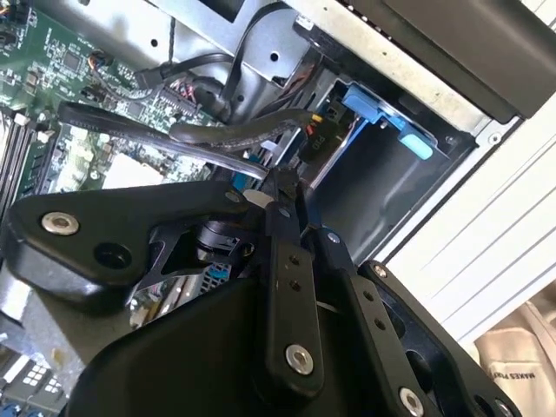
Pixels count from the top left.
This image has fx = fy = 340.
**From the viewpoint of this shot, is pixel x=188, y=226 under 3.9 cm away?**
no

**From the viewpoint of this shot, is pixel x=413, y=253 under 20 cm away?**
no

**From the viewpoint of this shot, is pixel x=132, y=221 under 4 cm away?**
no

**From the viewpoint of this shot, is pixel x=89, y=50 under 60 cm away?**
yes

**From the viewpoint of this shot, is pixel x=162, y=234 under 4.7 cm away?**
no

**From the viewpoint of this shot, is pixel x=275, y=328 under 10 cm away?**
yes

